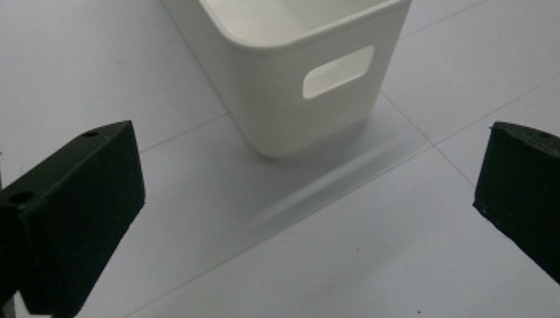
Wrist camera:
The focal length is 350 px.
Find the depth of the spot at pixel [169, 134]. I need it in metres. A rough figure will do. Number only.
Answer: 0.24
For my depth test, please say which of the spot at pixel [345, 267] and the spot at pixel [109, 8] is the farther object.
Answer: spot at pixel [109, 8]
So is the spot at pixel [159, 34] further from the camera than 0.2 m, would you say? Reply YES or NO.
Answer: YES.
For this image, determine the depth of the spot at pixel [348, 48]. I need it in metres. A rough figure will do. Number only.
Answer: 0.16
